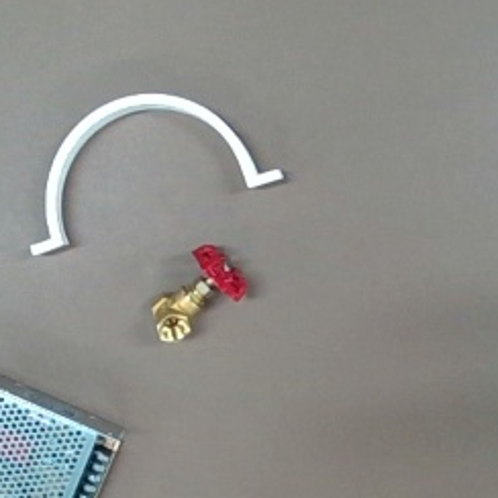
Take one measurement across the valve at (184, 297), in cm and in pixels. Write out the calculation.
True span ≈ 7.2 cm
Edges: (155, 318), (230, 265)
Span in pixels = √((230 − 155)² + (318 − 265)²) = 92 px
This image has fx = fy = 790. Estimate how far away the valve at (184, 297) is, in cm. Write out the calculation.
Distance = focal length × true span / span in pixels = 790 × 7.2 / 92 = 61.8 cm
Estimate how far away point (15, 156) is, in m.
0.615
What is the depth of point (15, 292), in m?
0.628
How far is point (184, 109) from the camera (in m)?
0.594
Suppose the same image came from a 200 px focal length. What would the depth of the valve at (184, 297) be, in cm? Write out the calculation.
Distance = focal length × true span / span in pixels = 200 × 7.2 / 92 = 15.7 cm
